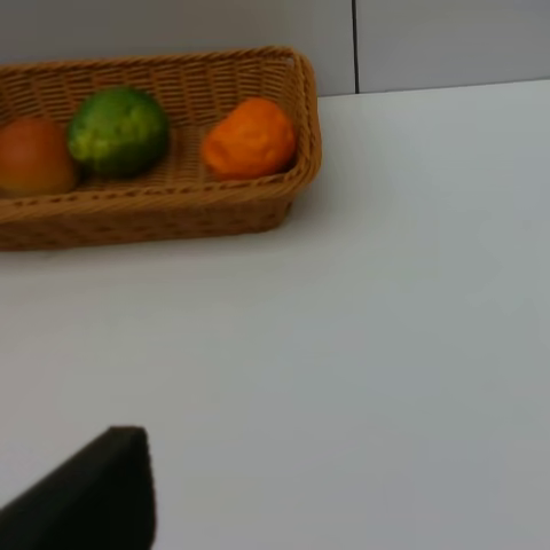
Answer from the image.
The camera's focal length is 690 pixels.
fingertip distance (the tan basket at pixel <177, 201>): 399 millimetres
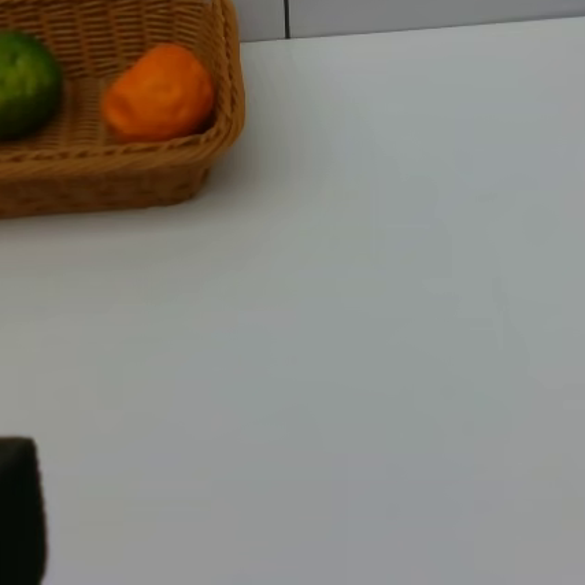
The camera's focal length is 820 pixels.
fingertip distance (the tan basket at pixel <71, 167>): 399 millimetres
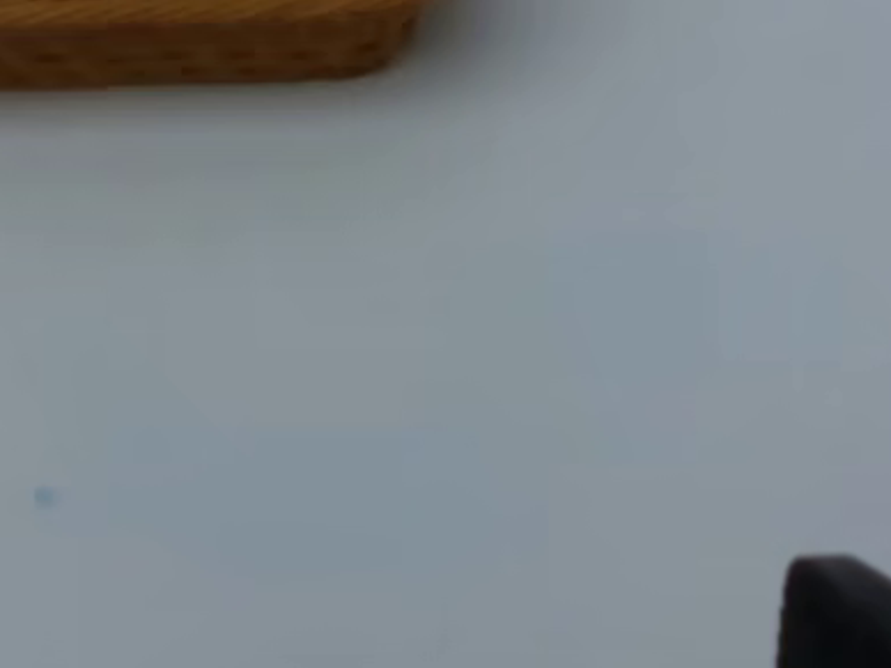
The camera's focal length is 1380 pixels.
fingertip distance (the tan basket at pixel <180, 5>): 385 millimetres
